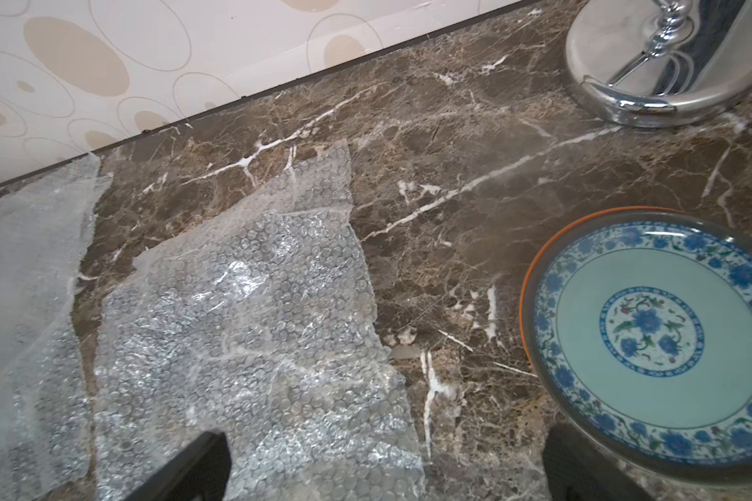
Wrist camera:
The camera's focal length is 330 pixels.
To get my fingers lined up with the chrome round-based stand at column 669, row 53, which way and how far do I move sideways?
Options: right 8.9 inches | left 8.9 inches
right 8.9 inches

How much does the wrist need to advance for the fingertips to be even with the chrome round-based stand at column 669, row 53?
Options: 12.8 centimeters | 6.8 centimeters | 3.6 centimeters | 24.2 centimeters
24.2 centimeters

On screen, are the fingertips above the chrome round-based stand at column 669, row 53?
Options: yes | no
no

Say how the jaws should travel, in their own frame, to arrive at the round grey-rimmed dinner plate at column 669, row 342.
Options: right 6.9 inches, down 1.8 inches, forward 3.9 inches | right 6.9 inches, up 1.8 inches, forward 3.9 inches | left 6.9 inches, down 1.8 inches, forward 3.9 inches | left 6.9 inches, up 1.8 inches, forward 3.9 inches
right 6.9 inches, down 1.8 inches, forward 3.9 inches

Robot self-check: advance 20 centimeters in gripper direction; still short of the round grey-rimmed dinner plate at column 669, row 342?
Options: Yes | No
No

